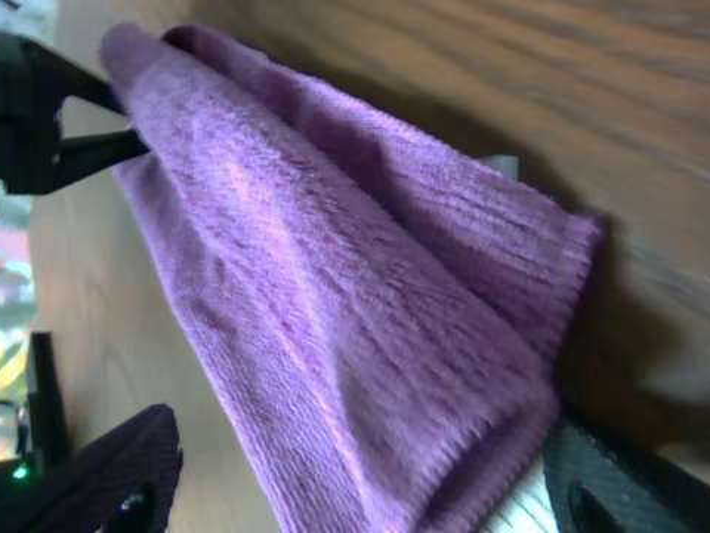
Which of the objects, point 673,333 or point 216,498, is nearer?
point 673,333

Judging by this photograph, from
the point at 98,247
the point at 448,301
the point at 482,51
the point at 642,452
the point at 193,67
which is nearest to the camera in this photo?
the point at 642,452

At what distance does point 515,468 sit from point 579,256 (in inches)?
1.72

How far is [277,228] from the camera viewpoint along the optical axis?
0.13 metres

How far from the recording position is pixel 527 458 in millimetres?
94

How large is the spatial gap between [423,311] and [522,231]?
0.092ft

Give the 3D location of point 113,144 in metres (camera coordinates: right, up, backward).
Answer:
(-0.130, 0.066, -0.257)

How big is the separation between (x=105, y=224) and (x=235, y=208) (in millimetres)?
283

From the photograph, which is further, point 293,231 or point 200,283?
point 200,283

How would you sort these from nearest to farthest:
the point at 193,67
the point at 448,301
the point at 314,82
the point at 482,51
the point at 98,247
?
the point at 448,301, the point at 482,51, the point at 314,82, the point at 193,67, the point at 98,247

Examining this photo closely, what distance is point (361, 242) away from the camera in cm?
10.6

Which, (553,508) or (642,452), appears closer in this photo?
(642,452)

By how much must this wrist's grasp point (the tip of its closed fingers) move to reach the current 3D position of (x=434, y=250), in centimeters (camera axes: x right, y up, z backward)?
(1.9, 3.8, -2.0)

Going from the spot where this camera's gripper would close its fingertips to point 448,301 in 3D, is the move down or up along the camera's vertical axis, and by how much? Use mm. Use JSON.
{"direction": "up", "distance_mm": 28}

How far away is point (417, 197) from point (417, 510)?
0.07 m

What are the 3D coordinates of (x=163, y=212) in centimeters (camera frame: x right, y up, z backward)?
(-9.6, 2.7, -24.0)

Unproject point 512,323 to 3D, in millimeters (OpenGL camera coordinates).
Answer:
(33, -12, -100)

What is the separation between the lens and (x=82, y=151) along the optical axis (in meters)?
0.25

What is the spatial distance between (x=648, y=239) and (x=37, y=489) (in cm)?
10.2

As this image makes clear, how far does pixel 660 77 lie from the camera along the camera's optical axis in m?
0.09

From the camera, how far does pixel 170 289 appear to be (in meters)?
0.21

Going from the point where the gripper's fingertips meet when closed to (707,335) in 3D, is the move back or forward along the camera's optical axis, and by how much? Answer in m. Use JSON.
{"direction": "back", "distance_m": 0.017}

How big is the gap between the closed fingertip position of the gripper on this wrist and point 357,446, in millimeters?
2

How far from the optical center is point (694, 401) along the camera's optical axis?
79 mm

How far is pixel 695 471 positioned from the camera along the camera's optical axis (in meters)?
0.08

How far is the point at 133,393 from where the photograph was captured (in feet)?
1.04
